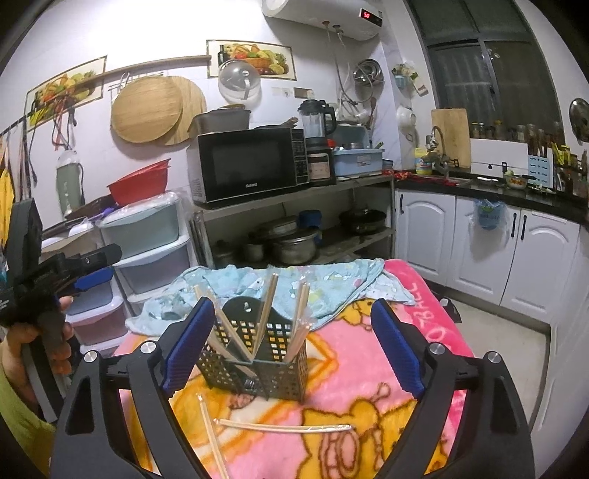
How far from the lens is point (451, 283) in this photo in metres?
1.144

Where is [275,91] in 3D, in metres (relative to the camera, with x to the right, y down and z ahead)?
(-0.104, -0.912, 1.158)

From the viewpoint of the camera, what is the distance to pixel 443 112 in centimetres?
123.4

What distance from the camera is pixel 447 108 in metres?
1.190

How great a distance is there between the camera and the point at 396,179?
1290 mm

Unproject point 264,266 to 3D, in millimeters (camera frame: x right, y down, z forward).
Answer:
(-138, 122, 1100)

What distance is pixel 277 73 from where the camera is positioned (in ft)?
3.705

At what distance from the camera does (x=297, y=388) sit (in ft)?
0.918

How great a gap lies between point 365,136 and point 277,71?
0.730m

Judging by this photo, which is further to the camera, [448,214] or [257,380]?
[448,214]

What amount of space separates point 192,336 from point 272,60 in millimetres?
1551

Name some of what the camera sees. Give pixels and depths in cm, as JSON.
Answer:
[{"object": "pink-blanketed bench", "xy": [368, 369], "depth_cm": 33.4}]

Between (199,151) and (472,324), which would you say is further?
(472,324)

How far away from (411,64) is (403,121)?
2.037 ft

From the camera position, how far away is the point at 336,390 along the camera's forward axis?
302 millimetres

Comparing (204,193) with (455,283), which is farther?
(455,283)

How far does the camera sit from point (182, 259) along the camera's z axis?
0.825 meters

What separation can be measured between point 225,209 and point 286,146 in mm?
362
